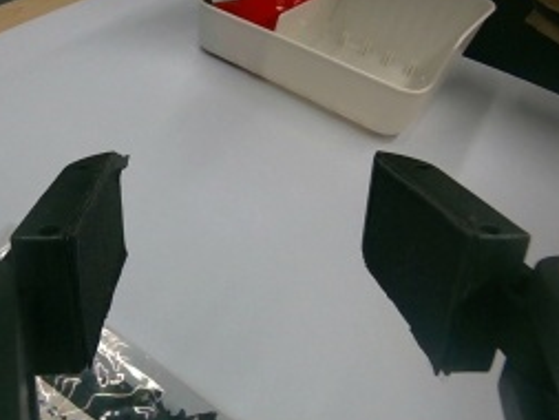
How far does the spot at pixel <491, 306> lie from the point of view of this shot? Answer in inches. 3.4 inches
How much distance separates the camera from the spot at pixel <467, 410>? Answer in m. 0.268 metres
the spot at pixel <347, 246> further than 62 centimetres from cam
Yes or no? No
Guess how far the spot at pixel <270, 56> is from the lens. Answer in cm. 42.0 centimetres
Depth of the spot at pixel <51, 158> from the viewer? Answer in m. 0.317 metres
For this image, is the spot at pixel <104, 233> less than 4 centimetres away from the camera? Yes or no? No
